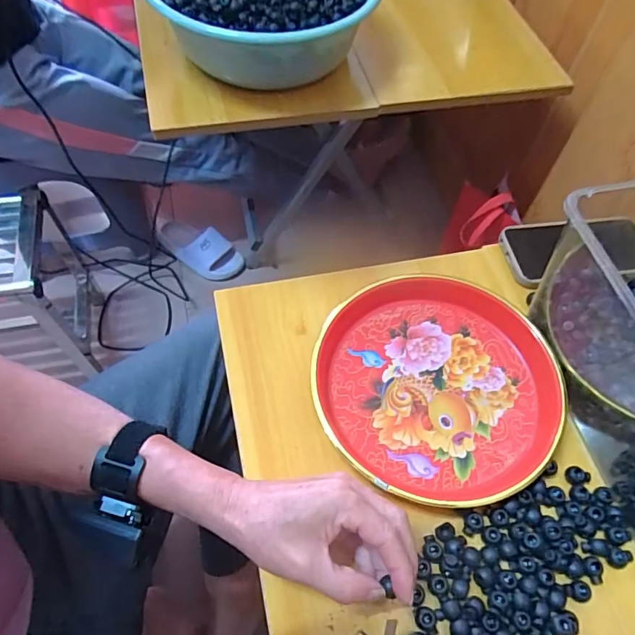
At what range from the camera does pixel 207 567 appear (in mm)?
617

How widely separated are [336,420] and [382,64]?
0.558m

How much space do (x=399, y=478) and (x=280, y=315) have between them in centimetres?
18.7

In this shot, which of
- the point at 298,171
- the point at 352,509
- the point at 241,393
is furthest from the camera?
the point at 298,171

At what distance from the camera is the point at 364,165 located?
1.085 m

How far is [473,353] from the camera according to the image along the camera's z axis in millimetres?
447

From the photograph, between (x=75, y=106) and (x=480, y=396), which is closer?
(x=480, y=396)

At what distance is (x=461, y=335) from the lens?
458 millimetres

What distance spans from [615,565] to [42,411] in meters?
0.447

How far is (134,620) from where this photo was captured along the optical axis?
0.422m

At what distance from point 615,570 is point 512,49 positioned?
2.253ft

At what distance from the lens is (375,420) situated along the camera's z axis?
1.343ft

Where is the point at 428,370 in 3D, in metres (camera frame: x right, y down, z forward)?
(0.105, 0.053, 0.439)

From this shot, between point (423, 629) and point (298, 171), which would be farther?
point (298, 171)

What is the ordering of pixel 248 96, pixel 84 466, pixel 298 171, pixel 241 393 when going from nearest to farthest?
1. pixel 84 466
2. pixel 241 393
3. pixel 248 96
4. pixel 298 171

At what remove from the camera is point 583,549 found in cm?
35.2

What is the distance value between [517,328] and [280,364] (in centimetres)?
22.9

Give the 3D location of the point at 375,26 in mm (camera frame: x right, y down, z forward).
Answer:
(84, -405, 720)

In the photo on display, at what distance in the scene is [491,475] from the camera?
0.385m

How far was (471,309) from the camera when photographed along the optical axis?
46.8cm

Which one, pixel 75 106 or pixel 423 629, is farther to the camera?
pixel 75 106

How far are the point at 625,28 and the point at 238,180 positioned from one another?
64.4cm

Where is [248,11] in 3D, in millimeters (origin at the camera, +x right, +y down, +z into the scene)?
(-75, -331, 564)
